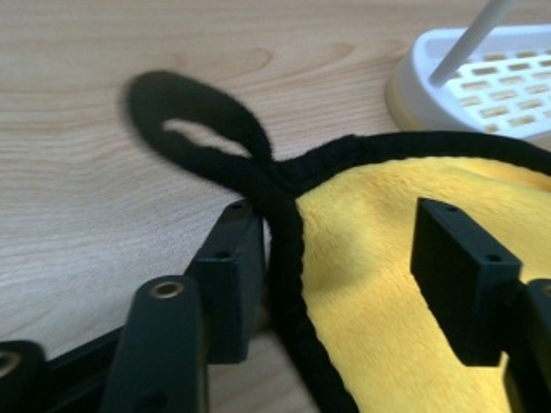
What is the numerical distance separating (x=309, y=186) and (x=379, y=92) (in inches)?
3.58

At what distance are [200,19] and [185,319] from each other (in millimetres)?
168

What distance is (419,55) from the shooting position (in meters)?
0.168

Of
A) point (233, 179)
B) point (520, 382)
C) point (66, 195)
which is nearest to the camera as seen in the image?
point (520, 382)

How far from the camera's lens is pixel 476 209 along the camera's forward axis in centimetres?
14.1

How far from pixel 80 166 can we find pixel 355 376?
0.115 meters

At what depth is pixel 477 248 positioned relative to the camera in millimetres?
70

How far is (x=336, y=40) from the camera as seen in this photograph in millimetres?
203

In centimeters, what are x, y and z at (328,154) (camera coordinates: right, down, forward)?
(2.0, -2.0, 14.3)

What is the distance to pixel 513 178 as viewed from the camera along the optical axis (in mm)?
160

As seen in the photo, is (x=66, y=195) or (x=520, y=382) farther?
(x=66, y=195)

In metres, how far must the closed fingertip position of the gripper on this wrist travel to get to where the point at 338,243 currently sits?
0.010

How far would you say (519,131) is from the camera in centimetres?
18.1

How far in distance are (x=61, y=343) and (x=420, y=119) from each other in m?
0.163

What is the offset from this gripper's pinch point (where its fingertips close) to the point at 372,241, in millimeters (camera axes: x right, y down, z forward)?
(16, 5, 18)

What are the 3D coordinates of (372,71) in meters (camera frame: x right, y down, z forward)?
(0.053, -0.073, 0.198)

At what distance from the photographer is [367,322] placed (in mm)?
116

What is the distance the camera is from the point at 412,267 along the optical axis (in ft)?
0.322

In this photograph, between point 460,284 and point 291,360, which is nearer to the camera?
point 460,284

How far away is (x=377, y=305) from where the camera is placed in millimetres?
120

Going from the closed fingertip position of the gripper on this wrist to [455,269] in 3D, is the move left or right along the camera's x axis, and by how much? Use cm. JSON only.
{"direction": "right", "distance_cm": 1.9}

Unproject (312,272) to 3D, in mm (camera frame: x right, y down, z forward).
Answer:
(12, 21, 119)

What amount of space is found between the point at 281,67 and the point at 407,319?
12.9 cm

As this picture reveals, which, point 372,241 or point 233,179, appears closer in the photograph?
point 233,179

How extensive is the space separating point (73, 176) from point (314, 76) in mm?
116

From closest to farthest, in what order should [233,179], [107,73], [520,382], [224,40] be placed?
[520,382] → [233,179] → [107,73] → [224,40]

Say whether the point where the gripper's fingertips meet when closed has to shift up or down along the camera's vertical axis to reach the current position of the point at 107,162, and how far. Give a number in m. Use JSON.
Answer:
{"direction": "up", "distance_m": 0.023}
